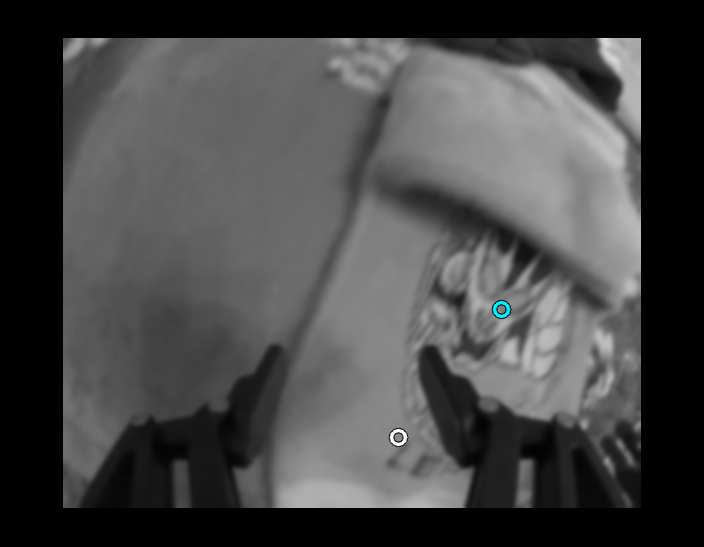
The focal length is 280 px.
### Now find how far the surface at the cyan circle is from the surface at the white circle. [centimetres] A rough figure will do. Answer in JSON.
{"value_cm": 12}

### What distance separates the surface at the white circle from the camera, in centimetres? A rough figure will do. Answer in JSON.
{"value_cm": 18}

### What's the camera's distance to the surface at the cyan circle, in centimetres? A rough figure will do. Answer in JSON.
{"value_cm": 19}

